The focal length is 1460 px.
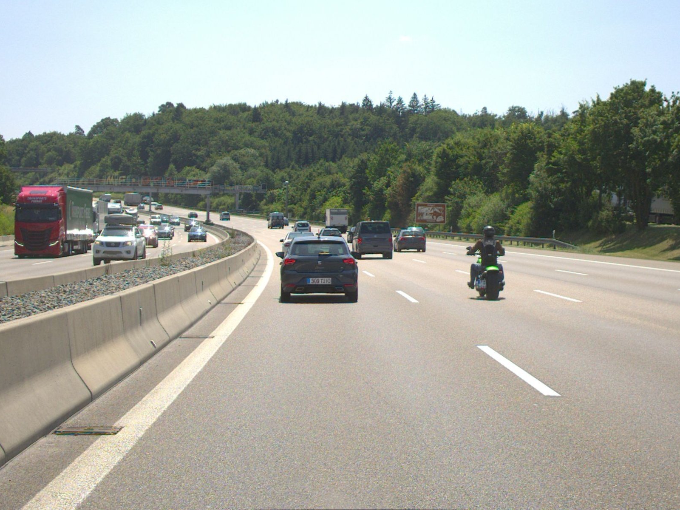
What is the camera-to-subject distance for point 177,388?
14.4 meters

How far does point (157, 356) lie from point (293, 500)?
8.82 meters

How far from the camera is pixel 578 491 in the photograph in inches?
338

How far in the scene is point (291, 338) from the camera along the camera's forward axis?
68.8 ft

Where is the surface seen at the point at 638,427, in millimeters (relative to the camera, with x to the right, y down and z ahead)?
(2363, 1358, 11508)

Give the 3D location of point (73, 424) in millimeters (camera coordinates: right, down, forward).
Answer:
(-2103, 1331, 11524)

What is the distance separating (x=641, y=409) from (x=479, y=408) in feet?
4.63

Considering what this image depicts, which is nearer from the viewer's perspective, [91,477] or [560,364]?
[91,477]

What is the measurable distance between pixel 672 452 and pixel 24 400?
4.60 metres

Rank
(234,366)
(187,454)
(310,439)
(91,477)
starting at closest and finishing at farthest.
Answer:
(91,477), (187,454), (310,439), (234,366)

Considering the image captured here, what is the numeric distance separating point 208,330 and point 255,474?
44.1 feet

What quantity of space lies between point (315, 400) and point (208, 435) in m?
2.44

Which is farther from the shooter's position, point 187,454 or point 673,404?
point 673,404

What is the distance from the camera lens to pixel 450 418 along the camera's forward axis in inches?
478

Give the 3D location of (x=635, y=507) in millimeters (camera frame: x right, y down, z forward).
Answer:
(1657, 1405, 8165)

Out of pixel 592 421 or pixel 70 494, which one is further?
pixel 592 421

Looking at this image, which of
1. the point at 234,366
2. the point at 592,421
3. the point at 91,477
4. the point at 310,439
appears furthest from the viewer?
the point at 234,366

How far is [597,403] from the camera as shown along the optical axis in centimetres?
1309

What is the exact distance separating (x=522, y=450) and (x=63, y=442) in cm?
332

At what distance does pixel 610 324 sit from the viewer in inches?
953

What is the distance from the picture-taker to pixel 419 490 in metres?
8.70

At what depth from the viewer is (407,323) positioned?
24.3 metres

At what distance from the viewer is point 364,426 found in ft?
37.9
